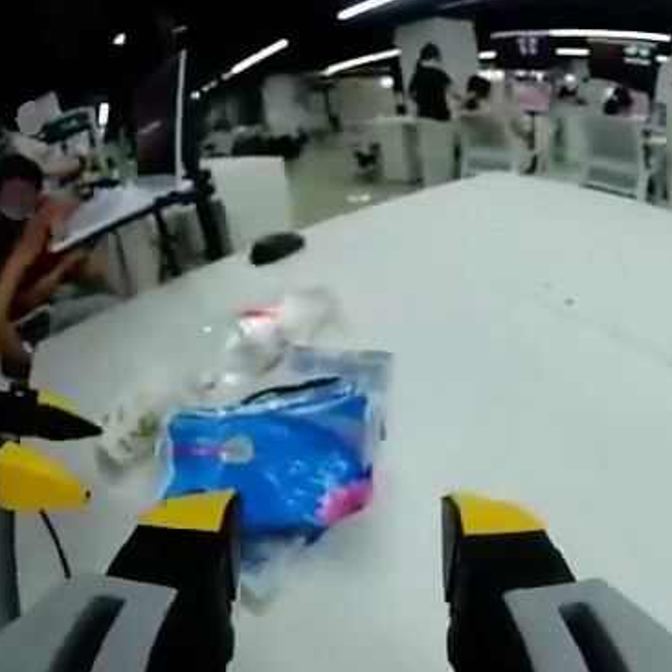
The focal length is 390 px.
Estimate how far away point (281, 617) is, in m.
0.166
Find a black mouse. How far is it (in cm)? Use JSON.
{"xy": [274, 246], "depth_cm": 61.8}
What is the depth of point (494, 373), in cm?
31.6
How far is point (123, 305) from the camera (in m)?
0.582
